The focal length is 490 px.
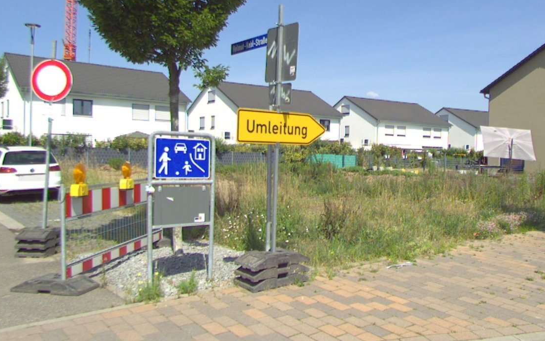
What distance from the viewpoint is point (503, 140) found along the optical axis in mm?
30059

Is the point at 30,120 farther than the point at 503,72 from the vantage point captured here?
Yes

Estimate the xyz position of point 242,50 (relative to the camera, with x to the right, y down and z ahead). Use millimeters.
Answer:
(-397, -1597, 6771)

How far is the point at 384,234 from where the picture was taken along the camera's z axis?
24.2ft

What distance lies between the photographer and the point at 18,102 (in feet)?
130

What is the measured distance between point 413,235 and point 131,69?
47.4m

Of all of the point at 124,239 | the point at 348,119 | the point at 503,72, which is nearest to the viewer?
the point at 124,239

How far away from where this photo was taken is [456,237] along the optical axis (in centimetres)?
811

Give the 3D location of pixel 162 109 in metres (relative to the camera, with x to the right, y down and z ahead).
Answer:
(-10.13, -5.43, 46.07)

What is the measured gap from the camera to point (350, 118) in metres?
65.3

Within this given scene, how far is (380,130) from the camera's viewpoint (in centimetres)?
6123

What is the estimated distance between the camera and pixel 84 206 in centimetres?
561

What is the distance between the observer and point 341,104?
6708 cm

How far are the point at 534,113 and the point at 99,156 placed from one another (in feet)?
91.7

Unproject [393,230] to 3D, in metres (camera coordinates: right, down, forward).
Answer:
(1.94, 0.92, 7.65)

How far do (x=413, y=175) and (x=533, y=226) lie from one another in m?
21.9

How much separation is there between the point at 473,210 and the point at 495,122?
2678 centimetres

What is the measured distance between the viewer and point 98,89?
42420 millimetres

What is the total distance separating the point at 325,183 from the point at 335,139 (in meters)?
14.5

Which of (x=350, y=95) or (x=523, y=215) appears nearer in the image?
(x=523, y=215)

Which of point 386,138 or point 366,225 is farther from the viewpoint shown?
point 386,138

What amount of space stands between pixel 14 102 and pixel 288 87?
30.7 metres

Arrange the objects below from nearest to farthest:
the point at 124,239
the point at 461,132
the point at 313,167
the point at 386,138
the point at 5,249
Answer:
1. the point at 5,249
2. the point at 124,239
3. the point at 313,167
4. the point at 386,138
5. the point at 461,132
